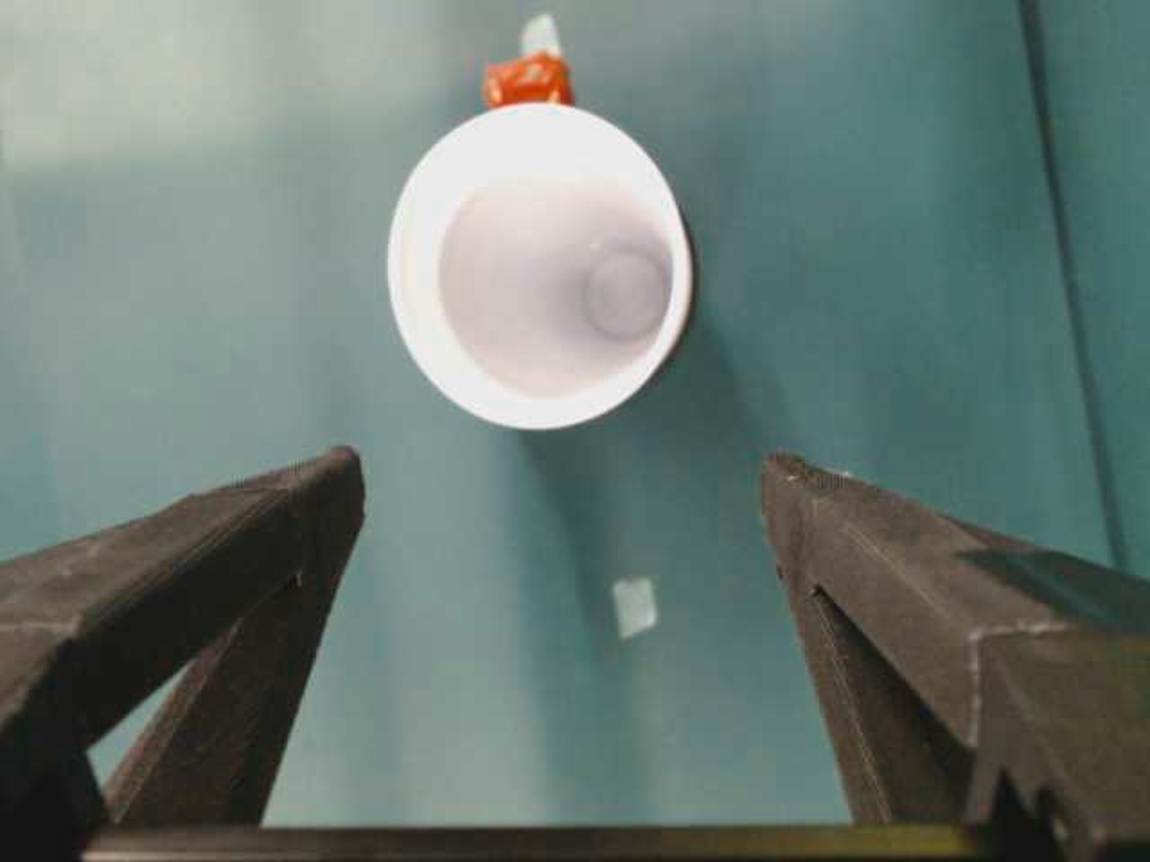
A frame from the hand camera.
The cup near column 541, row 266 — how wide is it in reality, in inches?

The width of the cup near column 541, row 266 is 2.9 in.

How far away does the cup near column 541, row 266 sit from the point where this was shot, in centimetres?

The distance from the camera to the cup near column 541, row 266 is 32.5 cm.

